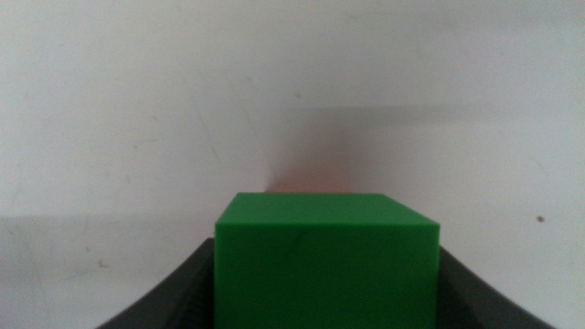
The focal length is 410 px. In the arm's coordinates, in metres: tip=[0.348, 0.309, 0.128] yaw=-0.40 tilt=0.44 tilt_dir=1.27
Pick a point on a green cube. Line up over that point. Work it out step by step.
Green cube: at (325, 265)
Spot straight below the gripper: (315, 273)
Error right in the picture: about 0.002 m
Error up in the picture: about 0.005 m
Picture right, in the arm's axes = (cos(yaw), sin(yaw)) = (cos(-0.40), sin(-0.40)) = (0.921, -0.389)
Picture up, in the arm's axes = (-sin(yaw), cos(yaw)) = (0.389, 0.921)
Move = error right * picture right + error up * picture up = 0.002 * (0.921, -0.389) + 0.005 * (0.389, 0.921) = (0.004, 0.004) m
Goal = tip + move = (0.348, 0.309) + (0.004, 0.004) = (0.352, 0.313) m
Distance to move = sqrt(0.004^2 + 0.004^2) = 0.006 m
Lined up before moving (within 0.02 m)? 0.006 < 0.02, so yes
